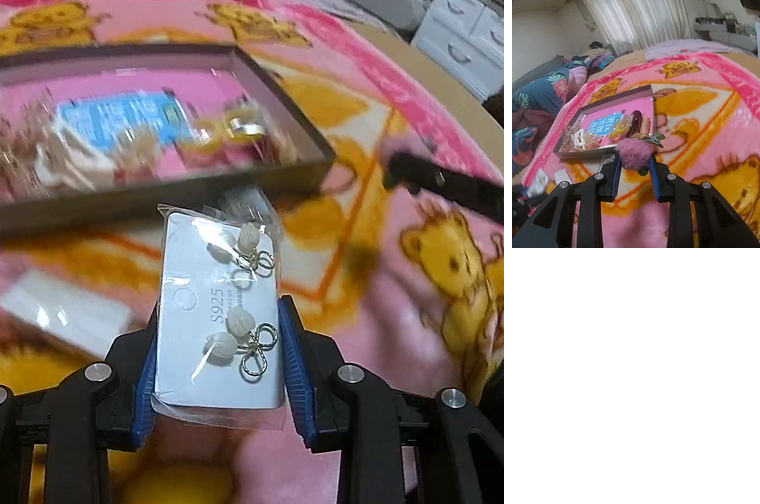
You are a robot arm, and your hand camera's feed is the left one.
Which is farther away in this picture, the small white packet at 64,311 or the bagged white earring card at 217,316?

Measured from the camera, the farther of the small white packet at 64,311 and the bagged white earring card at 217,316 is the small white packet.

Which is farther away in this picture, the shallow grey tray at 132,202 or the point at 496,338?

Measured from the camera, the farther of the shallow grey tray at 132,202 and the point at 496,338 is the point at 496,338.

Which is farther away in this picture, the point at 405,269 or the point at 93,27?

Measured from the camera, the farther of the point at 405,269 and the point at 93,27 is the point at 93,27.

